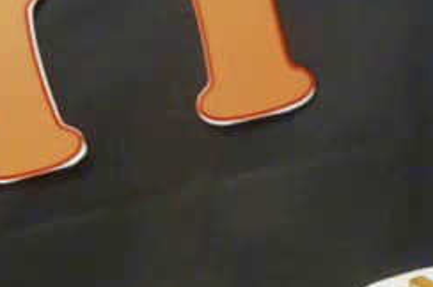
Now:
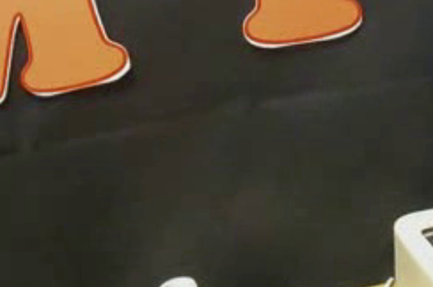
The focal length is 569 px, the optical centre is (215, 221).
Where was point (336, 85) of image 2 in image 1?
[292, 158]
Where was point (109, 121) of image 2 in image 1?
[67, 206]
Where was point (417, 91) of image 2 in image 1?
[371, 156]
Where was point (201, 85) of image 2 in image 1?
[158, 167]
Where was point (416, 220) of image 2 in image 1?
out of view
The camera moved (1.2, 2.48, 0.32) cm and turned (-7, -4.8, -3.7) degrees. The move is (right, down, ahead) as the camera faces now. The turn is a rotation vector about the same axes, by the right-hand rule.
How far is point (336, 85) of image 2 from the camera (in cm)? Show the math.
Same point in image 1: (292, 158)
Lens distortion: too large to triangulate
Estimated depth ≈ 71.0 cm
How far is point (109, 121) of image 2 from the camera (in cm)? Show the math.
Same point in image 1: (67, 206)
Lens distortion: too large to triangulate
Estimated depth ≈ 74.4 cm
